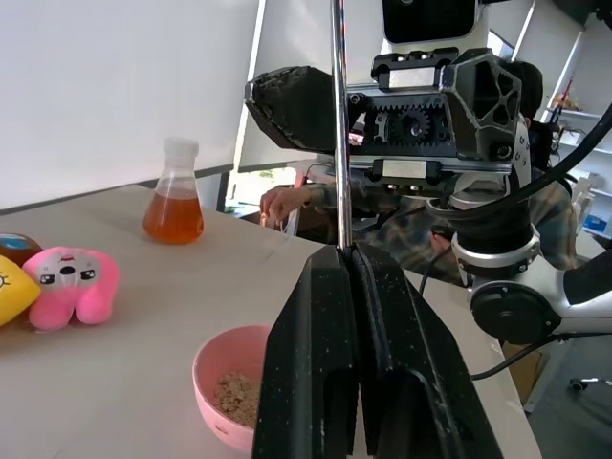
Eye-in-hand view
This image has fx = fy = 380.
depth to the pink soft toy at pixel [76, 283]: 39.3 cm.
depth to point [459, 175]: 14.4 cm.
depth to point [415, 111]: 15.0 cm.
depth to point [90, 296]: 39.6 cm.
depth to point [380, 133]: 15.8 cm.
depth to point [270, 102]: 11.6 cm.
